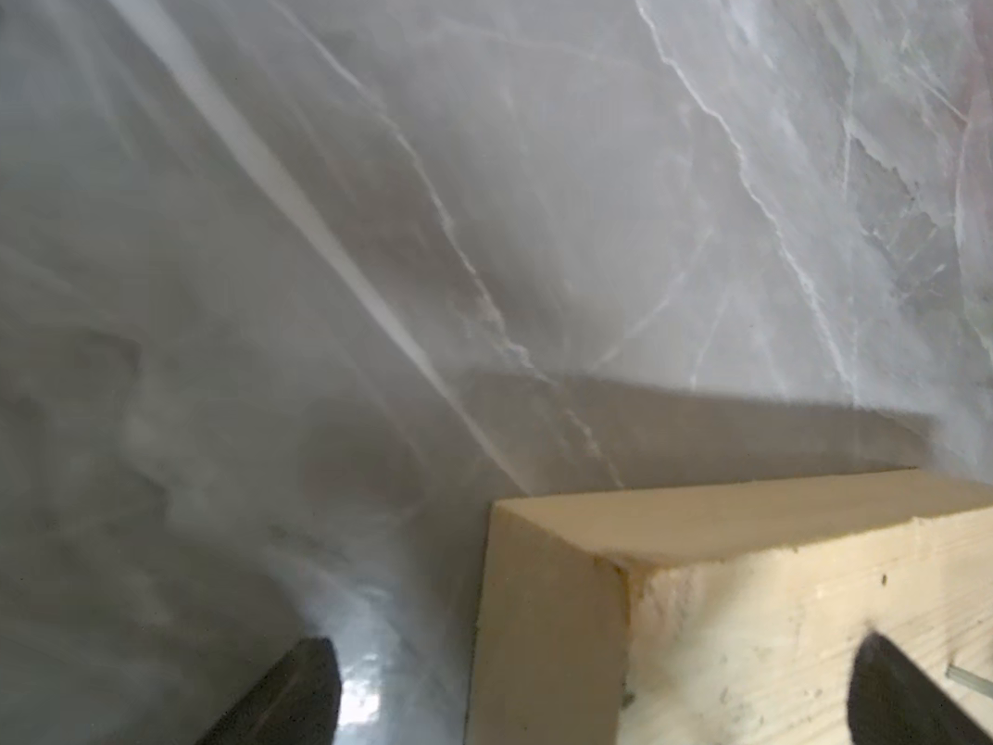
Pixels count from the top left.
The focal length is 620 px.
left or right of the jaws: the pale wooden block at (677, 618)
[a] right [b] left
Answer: a
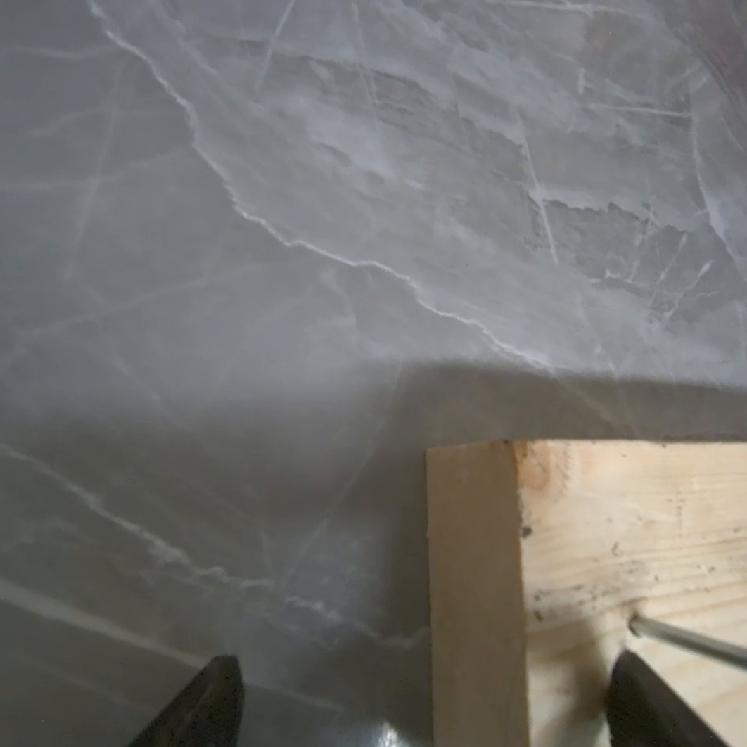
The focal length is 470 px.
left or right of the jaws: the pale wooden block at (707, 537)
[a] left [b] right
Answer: b
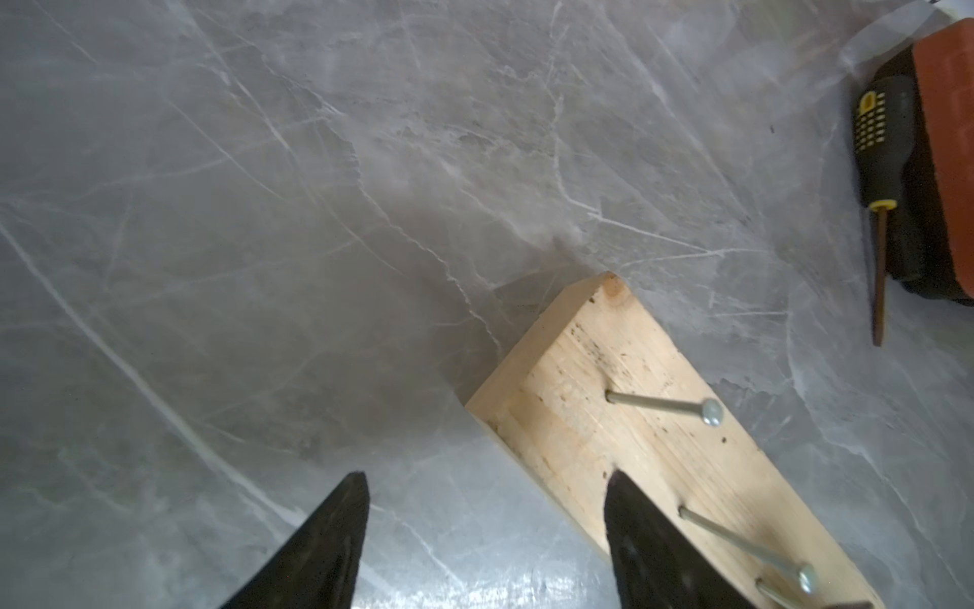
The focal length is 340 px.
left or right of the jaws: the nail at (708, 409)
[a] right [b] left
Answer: a
